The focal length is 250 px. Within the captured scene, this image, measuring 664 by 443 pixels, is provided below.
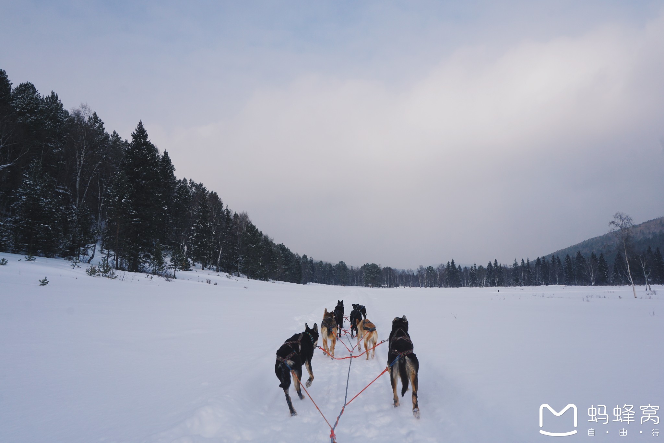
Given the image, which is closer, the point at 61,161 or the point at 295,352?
the point at 295,352

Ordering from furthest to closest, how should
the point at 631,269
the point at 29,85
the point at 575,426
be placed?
1. the point at 631,269
2. the point at 29,85
3. the point at 575,426

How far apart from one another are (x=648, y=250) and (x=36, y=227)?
13021 centimetres

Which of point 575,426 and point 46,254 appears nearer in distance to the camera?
point 575,426

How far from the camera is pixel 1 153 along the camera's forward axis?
961 inches

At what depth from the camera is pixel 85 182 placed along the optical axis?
33.3 meters

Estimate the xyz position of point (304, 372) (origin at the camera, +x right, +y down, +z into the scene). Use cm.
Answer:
(-68, 368, 609)

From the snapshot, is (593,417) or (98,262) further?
(98,262)

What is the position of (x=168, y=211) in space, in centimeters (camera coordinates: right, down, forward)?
(-2572, -158, 3912)

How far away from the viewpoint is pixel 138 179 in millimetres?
25641

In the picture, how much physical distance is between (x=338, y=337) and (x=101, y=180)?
4132 centimetres

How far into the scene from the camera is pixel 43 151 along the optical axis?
29.0 meters

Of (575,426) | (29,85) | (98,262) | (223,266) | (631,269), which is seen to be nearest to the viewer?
(575,426)

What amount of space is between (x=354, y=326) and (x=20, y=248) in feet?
87.6

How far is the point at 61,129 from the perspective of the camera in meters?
33.3

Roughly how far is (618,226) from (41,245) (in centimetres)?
5616

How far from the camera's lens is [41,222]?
63.6 feet

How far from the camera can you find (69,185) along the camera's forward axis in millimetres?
30625

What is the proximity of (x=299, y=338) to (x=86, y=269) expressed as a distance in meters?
16.8

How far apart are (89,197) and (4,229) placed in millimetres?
17668

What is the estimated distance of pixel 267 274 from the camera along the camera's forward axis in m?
58.6

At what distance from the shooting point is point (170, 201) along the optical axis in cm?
3969

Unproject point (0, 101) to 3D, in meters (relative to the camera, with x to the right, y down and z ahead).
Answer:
(-36.27, -13.13, 27.22)
